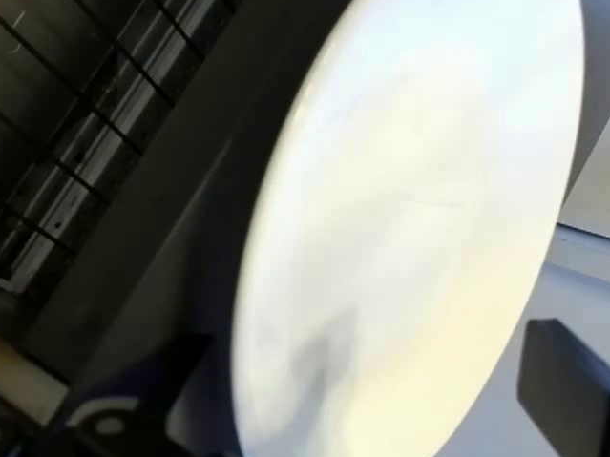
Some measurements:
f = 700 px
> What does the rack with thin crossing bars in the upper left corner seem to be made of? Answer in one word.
Metal
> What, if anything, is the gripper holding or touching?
It doesn't clearly appear to be holding anything, though a shiny white oval dish is right between its fingers.
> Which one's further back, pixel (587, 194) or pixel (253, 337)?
Pixel (587, 194)
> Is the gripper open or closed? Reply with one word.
Open
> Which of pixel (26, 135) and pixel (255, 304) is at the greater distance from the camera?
Pixel (26, 135)
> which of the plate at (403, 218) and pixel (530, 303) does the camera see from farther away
Pixel (530, 303)
